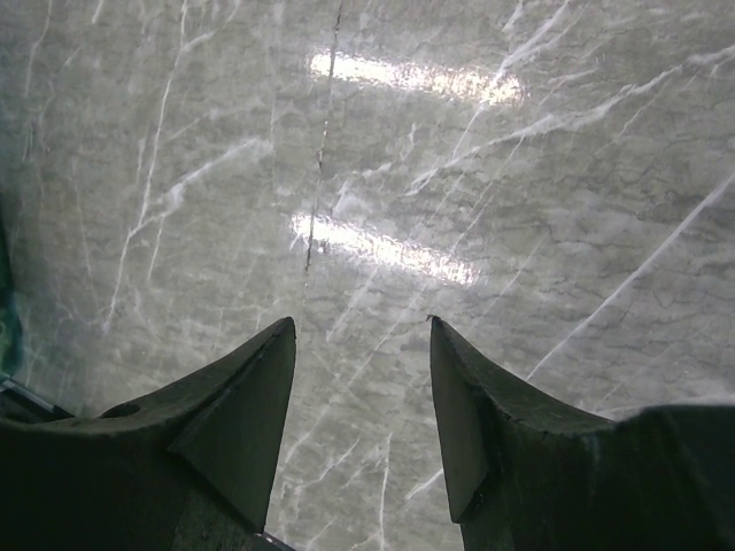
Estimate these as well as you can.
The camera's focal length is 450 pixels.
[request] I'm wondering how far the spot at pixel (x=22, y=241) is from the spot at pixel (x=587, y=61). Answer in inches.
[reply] I'd say 18.8 in.
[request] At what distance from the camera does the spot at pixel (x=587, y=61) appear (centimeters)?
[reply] It's about 19.5 cm away.
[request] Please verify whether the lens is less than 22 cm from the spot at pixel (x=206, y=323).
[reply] No.
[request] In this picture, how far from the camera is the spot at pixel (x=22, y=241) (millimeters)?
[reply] 414 mm, roughly.
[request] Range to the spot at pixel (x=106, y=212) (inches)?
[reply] Around 13.9 in.
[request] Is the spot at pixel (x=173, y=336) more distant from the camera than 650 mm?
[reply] No.
